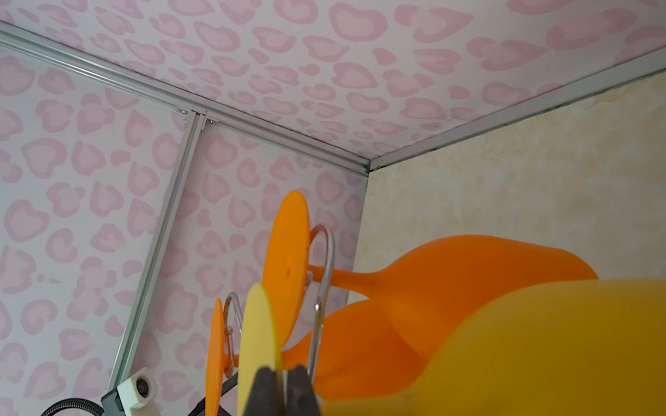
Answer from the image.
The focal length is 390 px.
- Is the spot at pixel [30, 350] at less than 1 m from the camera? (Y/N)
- Y
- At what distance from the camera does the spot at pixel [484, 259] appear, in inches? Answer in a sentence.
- The distance between the lens and the spot at pixel [484, 259] is 8.9 in.
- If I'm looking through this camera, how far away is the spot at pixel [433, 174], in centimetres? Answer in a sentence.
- Measured from the camera, the spot at pixel [433, 174] is 67.3 cm away.
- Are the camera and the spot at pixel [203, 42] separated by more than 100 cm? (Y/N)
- N
